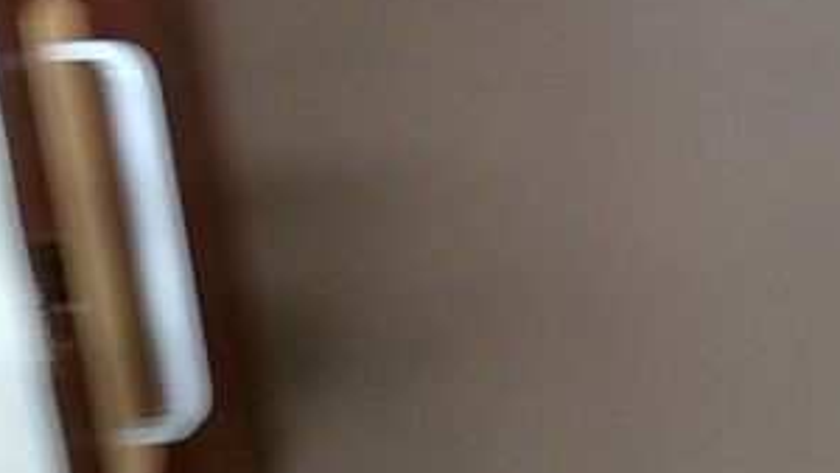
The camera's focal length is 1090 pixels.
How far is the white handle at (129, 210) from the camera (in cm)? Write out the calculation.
Actual size ≈ 17.8 cm
Edge pixels: (96, 41), (174, 439)
Size in pixels = √((174 - 96)² + (439 - 41)²) = 406 px
Distance = focal length × actual size / size in pixels = 1090 × 17.8 / 406 = 47.8 cm
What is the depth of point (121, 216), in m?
0.469
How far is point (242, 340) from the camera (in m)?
0.577
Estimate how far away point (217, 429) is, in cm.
54.1
